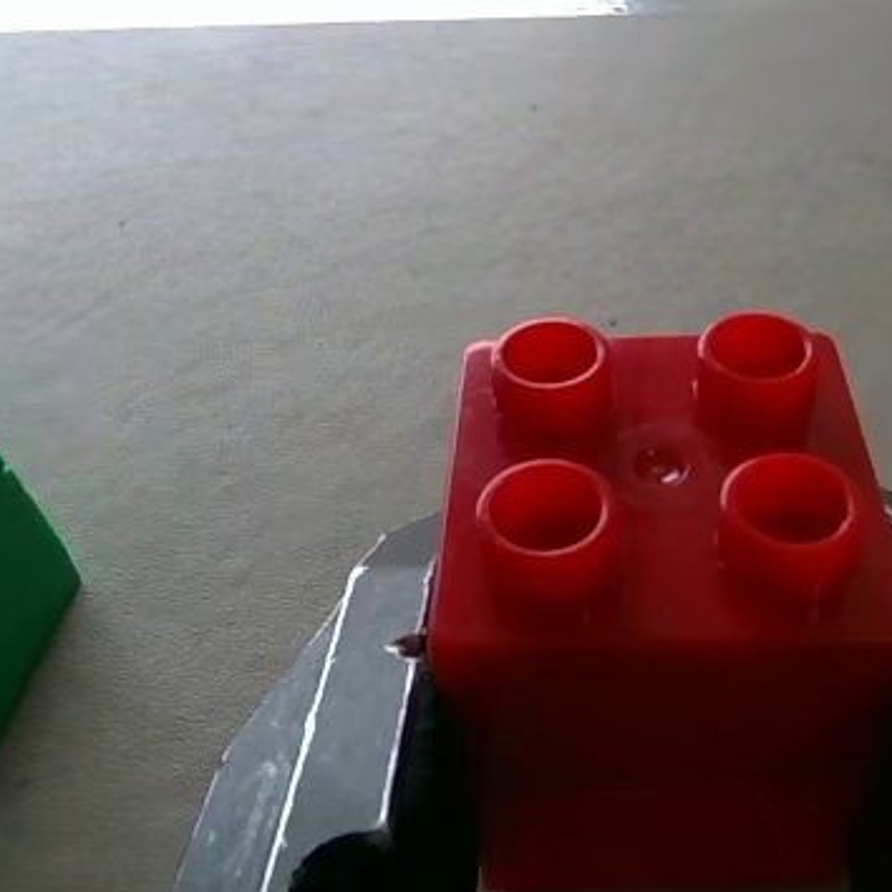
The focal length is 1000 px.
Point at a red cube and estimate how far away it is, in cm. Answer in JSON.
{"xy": [674, 626], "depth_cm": 6.3}
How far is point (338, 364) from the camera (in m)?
0.13
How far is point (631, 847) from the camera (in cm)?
7.7
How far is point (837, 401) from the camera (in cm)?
7.8
